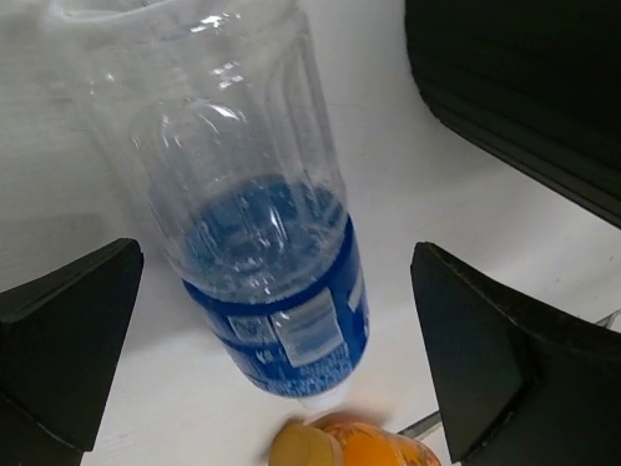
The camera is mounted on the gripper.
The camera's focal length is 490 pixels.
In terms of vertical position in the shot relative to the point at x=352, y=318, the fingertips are further up.
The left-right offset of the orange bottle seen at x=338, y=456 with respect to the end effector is 1.3 in to the right.
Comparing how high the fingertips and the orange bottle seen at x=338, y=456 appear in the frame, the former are higher.
